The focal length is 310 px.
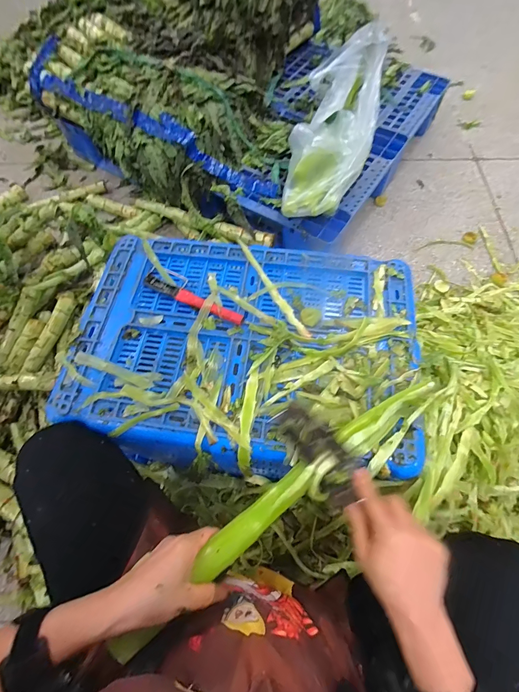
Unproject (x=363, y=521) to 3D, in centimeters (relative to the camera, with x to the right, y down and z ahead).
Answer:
(12.2, 20.6, 36.5)

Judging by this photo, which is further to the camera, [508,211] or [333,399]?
[508,211]

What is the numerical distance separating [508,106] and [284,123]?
112.3 centimetres

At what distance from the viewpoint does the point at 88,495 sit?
1.470 ft

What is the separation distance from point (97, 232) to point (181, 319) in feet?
1.179

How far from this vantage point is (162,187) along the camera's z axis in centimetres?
99.3

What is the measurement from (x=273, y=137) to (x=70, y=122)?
29.31 inches

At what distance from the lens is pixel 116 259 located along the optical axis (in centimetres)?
61.1

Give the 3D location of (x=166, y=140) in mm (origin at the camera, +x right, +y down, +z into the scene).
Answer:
(-279, -620, 941)

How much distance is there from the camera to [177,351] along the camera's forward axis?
1.757 feet

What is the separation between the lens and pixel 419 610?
319 millimetres

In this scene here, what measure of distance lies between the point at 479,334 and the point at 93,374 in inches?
35.49

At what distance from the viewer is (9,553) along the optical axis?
736 mm

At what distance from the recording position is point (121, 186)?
1.235m

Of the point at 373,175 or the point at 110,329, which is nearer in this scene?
the point at 110,329

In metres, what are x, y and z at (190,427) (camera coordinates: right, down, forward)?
(-0.105, 0.123, 0.470)

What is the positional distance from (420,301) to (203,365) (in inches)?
29.73

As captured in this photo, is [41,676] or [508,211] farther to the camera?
[508,211]

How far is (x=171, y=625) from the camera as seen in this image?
1.132ft

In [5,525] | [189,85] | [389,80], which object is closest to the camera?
[5,525]

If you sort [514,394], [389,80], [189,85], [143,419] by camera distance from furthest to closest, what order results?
[389,80], [189,85], [514,394], [143,419]

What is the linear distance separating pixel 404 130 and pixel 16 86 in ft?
5.951

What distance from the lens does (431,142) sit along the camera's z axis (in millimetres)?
1290
